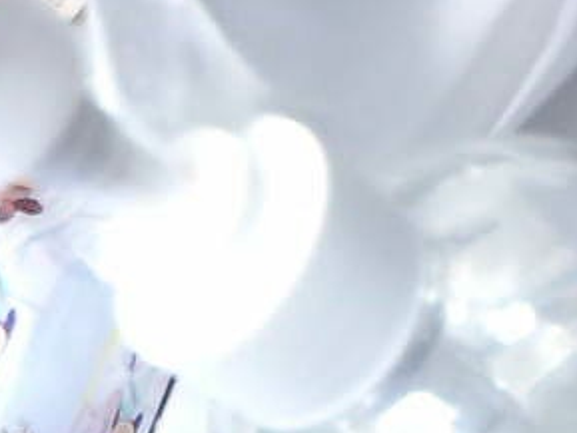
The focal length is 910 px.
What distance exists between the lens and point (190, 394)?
279 millimetres

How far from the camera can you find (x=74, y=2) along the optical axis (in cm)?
41.4

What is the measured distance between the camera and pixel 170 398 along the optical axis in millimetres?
285

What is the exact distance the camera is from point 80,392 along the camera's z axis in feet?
0.853

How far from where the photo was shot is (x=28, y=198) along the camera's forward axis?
27.3 centimetres

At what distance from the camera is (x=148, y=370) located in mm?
277

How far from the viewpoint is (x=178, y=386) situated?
28.5 centimetres
